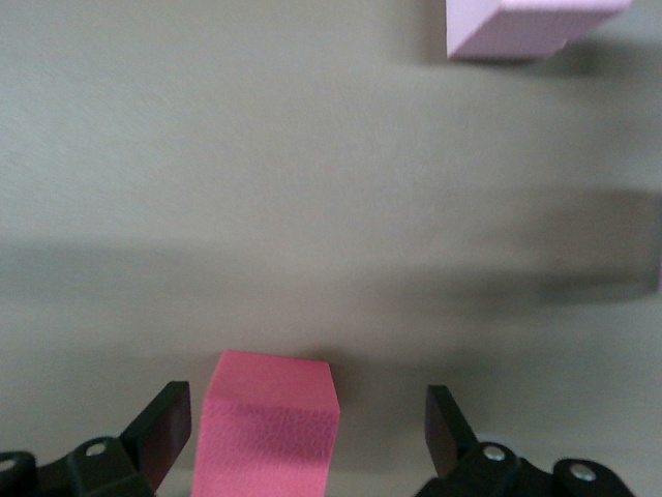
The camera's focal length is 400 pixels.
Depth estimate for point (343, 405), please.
23.1 centimetres.

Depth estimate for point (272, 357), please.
22.1 centimetres.

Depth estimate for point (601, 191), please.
23.3 centimetres.

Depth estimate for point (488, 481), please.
9.3 centimetres.

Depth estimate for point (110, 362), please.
21.8 centimetres.

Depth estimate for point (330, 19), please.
21.0 centimetres.

